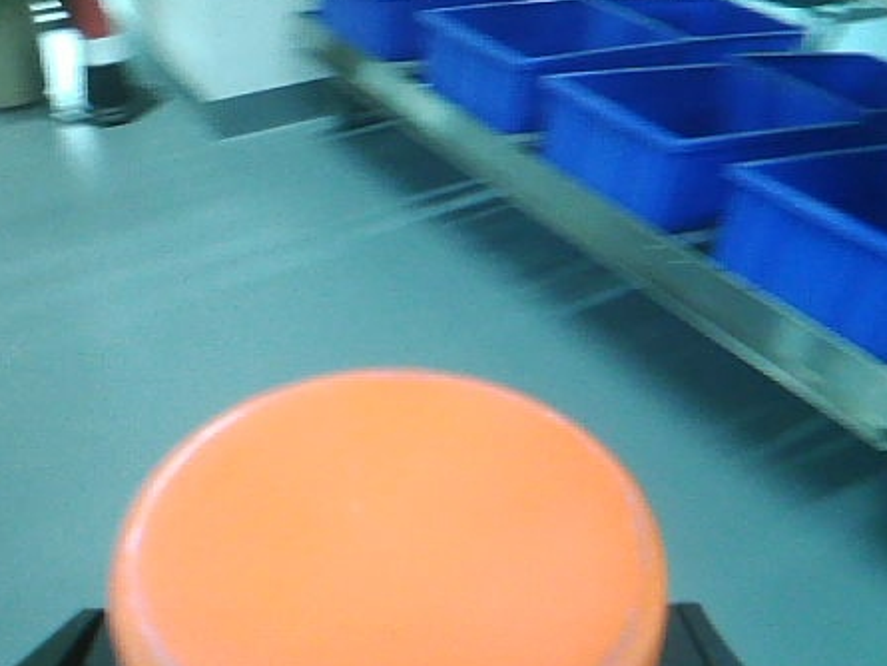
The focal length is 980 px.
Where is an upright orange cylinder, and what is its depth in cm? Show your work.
Position in the image: (387, 593)
Edge pixels: (112, 640), (662, 640)
Span in pixels = 662 − 112 = 550 px
Real span ≈ 4.9 cm
Depth = focal length × real span / span in pixels = 980 × 4.9 / 550 = 8.7 cm
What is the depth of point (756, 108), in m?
1.93
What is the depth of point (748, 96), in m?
1.94
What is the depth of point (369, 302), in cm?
219.8
